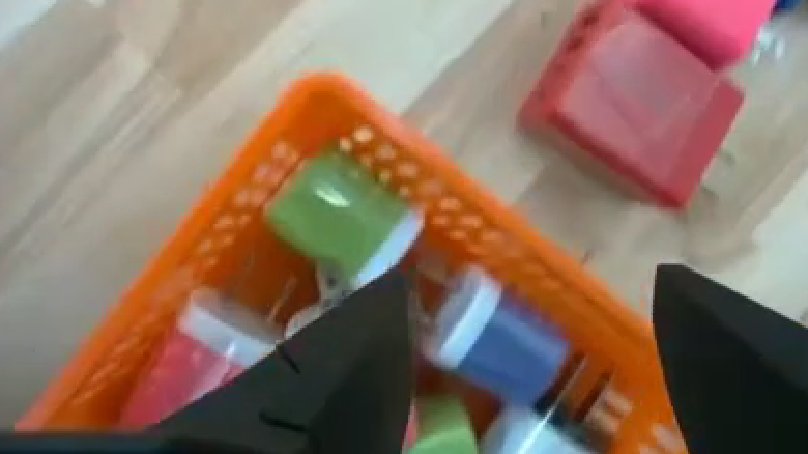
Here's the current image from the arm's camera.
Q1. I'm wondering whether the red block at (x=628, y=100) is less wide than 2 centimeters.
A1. Nope.

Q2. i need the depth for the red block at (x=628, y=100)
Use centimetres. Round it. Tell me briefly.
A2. Around 20 centimeters.

